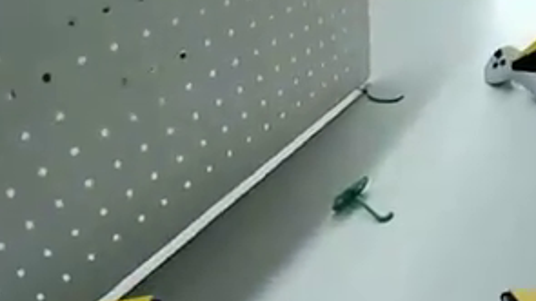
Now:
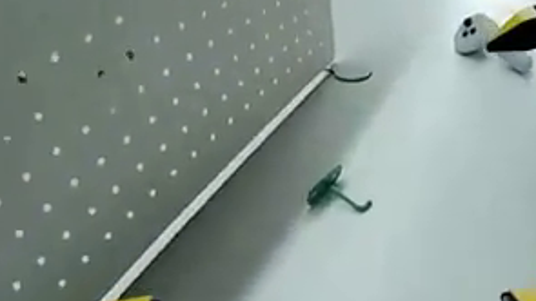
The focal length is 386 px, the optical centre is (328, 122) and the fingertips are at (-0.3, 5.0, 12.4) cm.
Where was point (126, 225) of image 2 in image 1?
[136, 229]
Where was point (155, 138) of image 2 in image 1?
[172, 149]
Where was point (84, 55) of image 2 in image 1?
[110, 61]
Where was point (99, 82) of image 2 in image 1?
[121, 89]
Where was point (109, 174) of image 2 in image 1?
[125, 179]
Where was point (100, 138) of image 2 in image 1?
[119, 143]
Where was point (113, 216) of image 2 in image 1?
[124, 219]
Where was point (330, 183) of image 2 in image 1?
[355, 193]
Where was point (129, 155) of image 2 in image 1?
[146, 162]
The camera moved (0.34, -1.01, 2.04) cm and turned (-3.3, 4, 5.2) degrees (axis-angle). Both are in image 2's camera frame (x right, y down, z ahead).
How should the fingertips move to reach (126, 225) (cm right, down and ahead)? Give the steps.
Same point in image 1: (136, 229)
Lens distortion: too large to triangulate
Depth by eye ≈ 25.2 cm
Right of the camera ≈ -15.1 cm
Down from the camera ≈ 7.8 cm
From the fingertips = (right, down, depth) - fingertips = (-15.1, 7.8, 25.2) - (-0.3, 5.0, 12.4) = (-14.8, 2.8, 12.8) cm
Is that point where the fingertips would close? no
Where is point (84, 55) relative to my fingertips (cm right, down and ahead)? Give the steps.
Same point in image 1: (110, 61)
Lens distortion: too large to triangulate
Depth by eye ≈ 19.9 cm
Right of the camera ≈ -14.9 cm
Down from the camera ≈ -4.1 cm
From the fingertips = (right, down, depth) - fingertips = (-14.9, -4.1, 19.9) - (-0.3, 5.0, 12.4) = (-14.6, -9.1, 7.5) cm
Is that point where the fingertips would close? no
